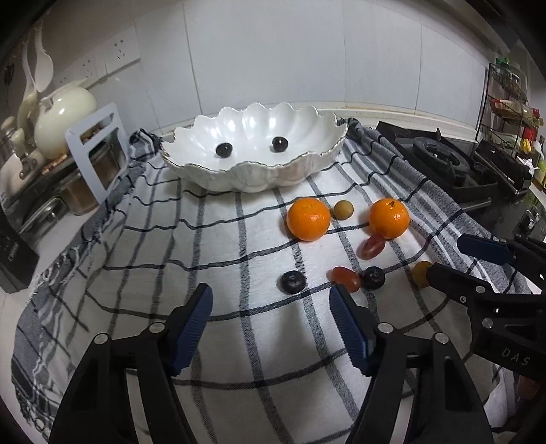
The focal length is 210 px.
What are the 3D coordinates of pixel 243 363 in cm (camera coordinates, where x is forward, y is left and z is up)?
(13.8, 2.1, -10.1)

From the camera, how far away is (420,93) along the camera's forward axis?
39.4 cm

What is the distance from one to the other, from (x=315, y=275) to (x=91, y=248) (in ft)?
1.027

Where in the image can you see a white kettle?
[65, 119]

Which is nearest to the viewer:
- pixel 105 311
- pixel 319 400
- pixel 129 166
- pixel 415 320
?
pixel 319 400

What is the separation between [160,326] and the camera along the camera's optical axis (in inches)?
2.75

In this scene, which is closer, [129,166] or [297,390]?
[297,390]

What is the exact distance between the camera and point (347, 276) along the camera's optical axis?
0.558 feet

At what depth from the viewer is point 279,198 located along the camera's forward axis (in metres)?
0.268

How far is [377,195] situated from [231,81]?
0.366 meters

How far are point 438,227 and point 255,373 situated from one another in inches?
9.97

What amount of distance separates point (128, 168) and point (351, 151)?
428mm

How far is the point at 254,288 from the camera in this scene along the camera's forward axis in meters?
0.184

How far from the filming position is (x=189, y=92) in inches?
13.92

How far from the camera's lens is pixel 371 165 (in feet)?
0.973

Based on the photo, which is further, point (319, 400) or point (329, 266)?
point (329, 266)

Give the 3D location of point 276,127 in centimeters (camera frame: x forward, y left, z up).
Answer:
(39.1, -1.3, 21.4)

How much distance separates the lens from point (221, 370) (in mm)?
134

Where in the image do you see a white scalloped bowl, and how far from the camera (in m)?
(259, 170), 0.205 m
